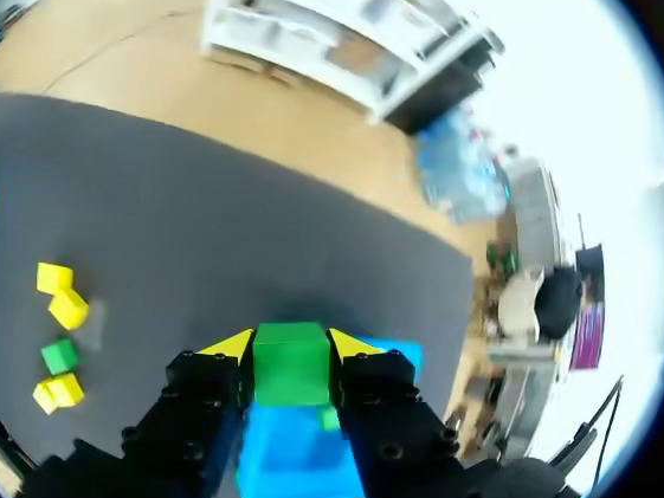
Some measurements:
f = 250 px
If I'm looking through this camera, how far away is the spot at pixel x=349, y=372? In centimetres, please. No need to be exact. It's roughly 8 centimetres from the lens.
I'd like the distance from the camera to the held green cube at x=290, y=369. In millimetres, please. The depth is 99 millimetres.
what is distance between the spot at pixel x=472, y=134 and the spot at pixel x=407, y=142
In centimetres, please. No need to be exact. 44 centimetres or so.
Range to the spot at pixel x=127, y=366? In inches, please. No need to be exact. 7 inches, roughly.
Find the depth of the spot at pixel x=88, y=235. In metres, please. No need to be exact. 0.17 metres, roughly.
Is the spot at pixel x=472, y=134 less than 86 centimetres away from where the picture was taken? Nope.
